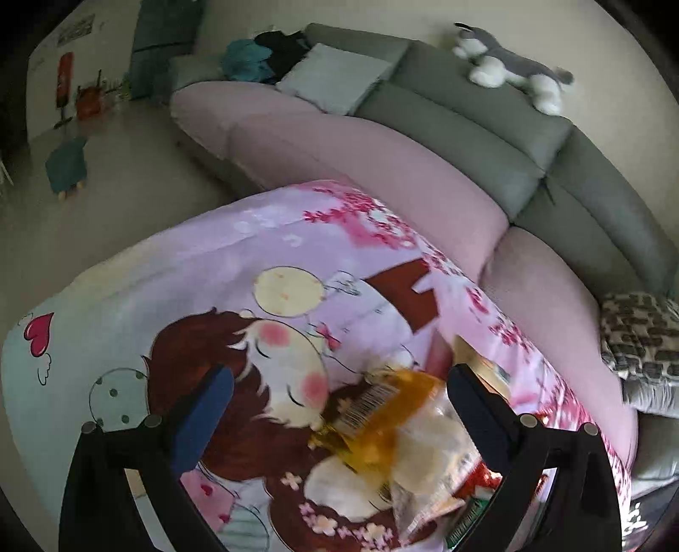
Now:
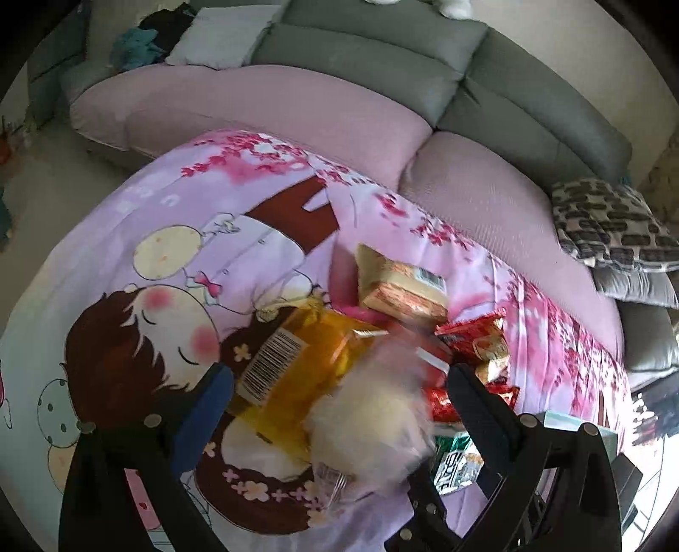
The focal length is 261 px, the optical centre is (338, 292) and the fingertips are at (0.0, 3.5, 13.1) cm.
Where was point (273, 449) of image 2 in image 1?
[354, 492]
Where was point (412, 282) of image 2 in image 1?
[492, 376]
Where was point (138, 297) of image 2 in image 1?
[253, 325]
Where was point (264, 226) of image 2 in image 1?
[380, 296]
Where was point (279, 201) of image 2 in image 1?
[392, 276]
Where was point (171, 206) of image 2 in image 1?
[293, 246]
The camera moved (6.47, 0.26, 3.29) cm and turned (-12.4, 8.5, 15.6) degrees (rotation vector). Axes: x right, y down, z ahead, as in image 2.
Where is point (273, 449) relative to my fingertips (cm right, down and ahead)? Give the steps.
Match in image 1: (354, 492)
Lens distortion: too large to triangulate
Depth by eye ≈ 14.9 cm
Right of the camera ≈ -4.4 cm
Down from the camera ≈ 10.6 cm
From the fingertips = (right, down, depth) - fingertips = (-4.4, 10.6, 14.9) - (0.0, 3.5, 13.1) = (-4.4, 7.1, 1.8) cm
Between the fingers? no
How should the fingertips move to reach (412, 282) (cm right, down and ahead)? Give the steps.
Match in image 1: (492, 376)
Lens distortion: too large to triangulate
Depth by eye ≈ 20.4 cm
Right of the camera ≈ 6.0 cm
Down from the camera ≈ -0.8 cm
From the fingertips = (right, down, depth) - fingertips = (6.0, -0.8, 20.4) - (0.0, 3.5, 13.1) = (6.0, -4.3, 7.3) cm
Between the fingers? no
